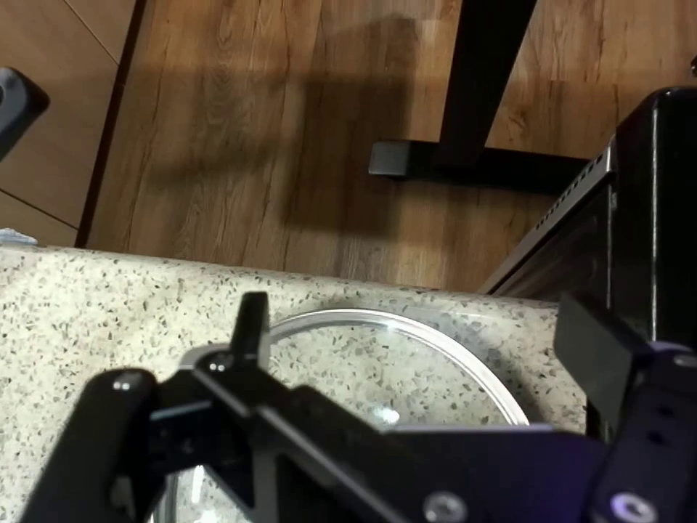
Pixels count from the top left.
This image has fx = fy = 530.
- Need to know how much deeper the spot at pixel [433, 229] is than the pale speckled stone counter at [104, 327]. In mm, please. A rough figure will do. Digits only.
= 878
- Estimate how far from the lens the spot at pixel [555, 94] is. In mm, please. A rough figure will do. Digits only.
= 1213
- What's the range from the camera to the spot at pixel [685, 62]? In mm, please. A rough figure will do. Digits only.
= 1199
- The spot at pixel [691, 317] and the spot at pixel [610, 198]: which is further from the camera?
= spot at pixel [610, 198]
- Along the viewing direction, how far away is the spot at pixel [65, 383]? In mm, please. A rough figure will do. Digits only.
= 292
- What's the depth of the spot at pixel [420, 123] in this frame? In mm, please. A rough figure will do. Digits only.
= 1236
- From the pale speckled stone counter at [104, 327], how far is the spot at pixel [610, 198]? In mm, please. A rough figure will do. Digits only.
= 279
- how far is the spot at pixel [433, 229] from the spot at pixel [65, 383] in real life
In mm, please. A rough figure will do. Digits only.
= 959
